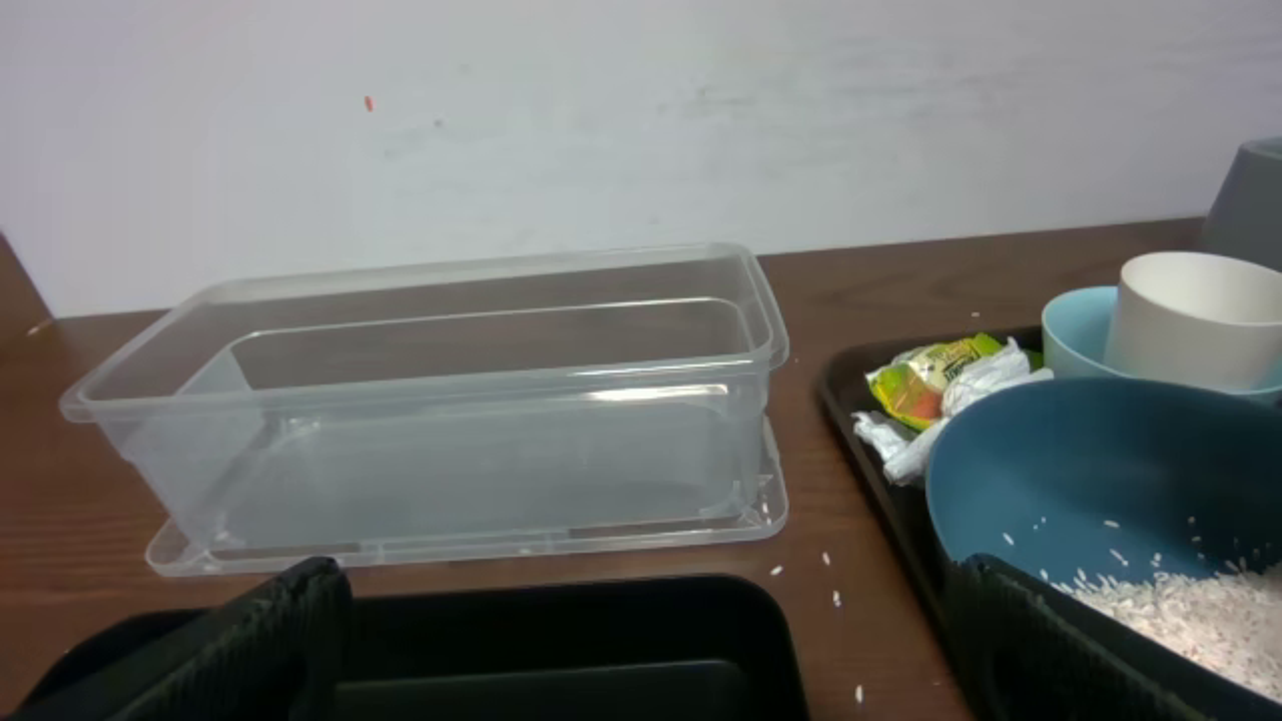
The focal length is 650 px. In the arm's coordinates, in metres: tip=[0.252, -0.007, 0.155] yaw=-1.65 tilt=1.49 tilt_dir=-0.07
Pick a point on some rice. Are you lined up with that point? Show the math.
Rice: pixel (1212, 617)
Spot straight below the gripper: below the image
Error right in the image: about 0.215 m
Error up in the image: about 0.102 m
Image right, in the arm's axes = (cos(yaw), sin(yaw)) = (cos(-1.65), sin(-1.65)) = (-0.079, -0.997)
Image up, in the arm's axes = (-sin(yaw), cos(yaw)) = (0.997, -0.079)
Move = error right * image right + error up * image up = 0.215 * (-0.079, -0.997) + 0.102 * (0.997, -0.079) = (0.085, -0.222) m
Goal = tip + move = (0.252, -0.007) + (0.085, -0.222) = (0.337, -0.229) m
Length of the move = sqrt(0.085^2 + (-0.222)^2) = 0.238 m
Lined up (within 0.02 m)? 0.238 >= 0.02, so no
